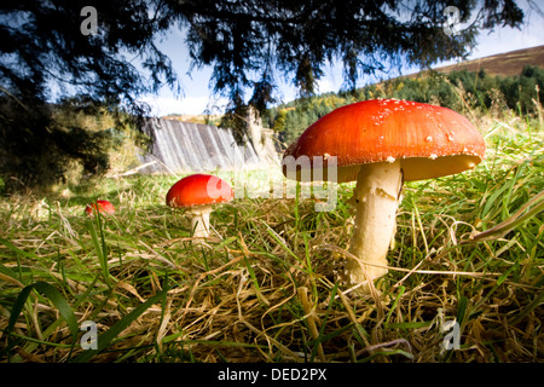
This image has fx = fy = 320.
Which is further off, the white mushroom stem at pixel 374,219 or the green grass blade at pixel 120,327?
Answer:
white mushroom stem
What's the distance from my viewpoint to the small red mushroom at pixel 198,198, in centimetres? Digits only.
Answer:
44.8
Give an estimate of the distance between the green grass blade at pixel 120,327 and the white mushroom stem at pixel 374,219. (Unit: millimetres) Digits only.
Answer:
205
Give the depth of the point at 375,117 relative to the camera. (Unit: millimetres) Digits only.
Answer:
230
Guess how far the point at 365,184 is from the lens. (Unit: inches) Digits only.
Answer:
10.9
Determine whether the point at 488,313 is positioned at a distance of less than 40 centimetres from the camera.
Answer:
yes
